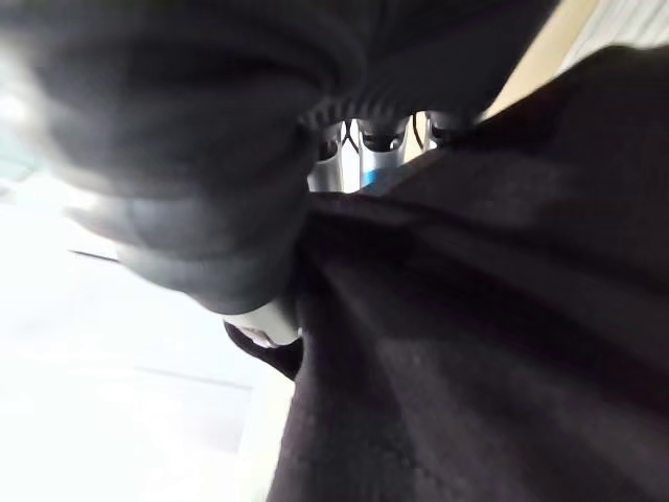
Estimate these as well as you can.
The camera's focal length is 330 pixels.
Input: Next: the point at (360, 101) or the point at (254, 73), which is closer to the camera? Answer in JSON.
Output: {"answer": "point at (254, 73)"}
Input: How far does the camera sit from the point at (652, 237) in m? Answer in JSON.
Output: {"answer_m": 0.090}
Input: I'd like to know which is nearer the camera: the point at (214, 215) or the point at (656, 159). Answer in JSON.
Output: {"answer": "point at (214, 215)"}
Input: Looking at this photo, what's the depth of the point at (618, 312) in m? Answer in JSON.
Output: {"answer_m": 0.082}
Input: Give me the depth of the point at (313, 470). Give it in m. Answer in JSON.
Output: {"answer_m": 0.076}
